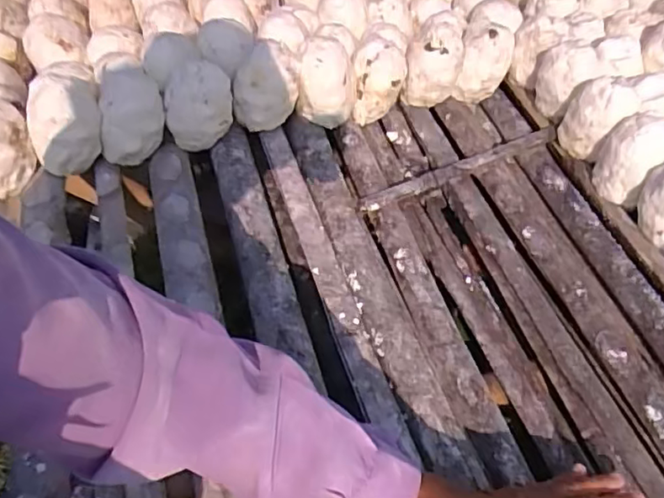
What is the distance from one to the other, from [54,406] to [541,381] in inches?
18.24

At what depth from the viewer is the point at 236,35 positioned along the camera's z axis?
76.1cm

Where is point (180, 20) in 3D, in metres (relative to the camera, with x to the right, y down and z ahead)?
(-0.195, -0.295, 0.775)

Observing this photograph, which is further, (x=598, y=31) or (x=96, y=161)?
(x=598, y=31)

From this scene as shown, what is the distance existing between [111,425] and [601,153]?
629mm

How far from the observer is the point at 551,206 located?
734mm

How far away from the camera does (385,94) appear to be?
77.8 centimetres

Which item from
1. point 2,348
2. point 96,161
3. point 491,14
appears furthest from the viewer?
point 491,14

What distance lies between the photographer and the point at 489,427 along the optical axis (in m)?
0.54

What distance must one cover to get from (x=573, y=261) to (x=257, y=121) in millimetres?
418

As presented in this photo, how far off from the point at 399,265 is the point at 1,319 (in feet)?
1.52

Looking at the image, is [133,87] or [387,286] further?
[133,87]

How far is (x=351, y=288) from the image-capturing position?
2.061 ft

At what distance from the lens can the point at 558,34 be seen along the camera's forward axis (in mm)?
794

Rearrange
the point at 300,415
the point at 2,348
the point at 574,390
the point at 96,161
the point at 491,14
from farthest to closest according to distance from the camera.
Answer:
the point at 491,14, the point at 96,161, the point at 574,390, the point at 300,415, the point at 2,348

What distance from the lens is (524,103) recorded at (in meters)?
0.84

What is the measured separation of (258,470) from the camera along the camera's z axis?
0.37 metres

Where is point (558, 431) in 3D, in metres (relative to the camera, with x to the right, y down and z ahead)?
(0.212, 0.170, 0.547)

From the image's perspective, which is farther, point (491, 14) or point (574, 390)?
point (491, 14)

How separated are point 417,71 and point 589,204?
0.928 ft

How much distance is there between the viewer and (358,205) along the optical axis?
70.0 centimetres

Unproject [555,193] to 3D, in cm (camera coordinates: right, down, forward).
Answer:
(28.1, -7.0, 73.5)

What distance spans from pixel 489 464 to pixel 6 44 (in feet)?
2.53
